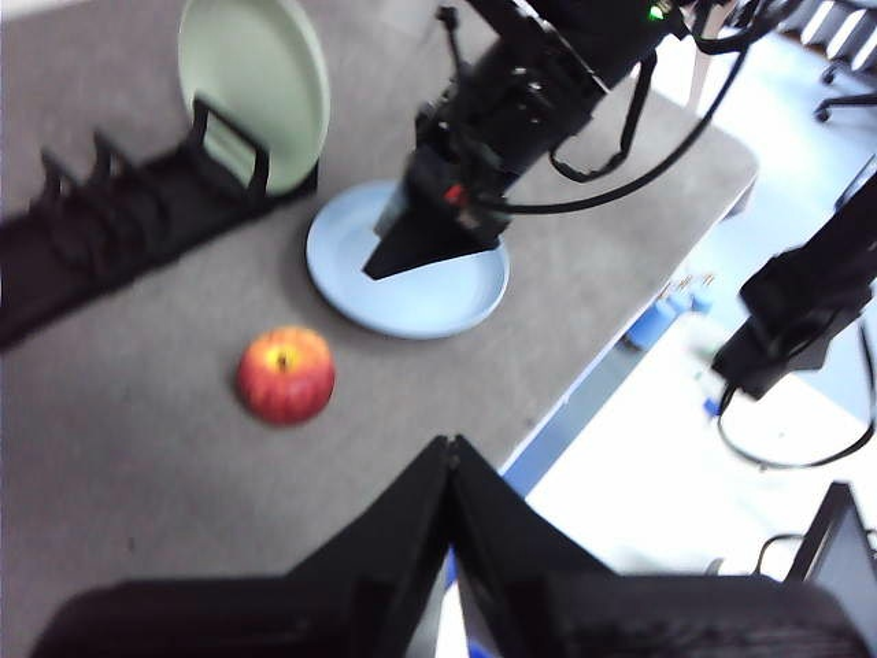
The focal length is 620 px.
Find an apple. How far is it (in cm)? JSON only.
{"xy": [285, 374], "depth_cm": 49.2}
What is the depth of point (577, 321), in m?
0.629
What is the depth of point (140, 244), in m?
0.551
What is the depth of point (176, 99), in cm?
70.0
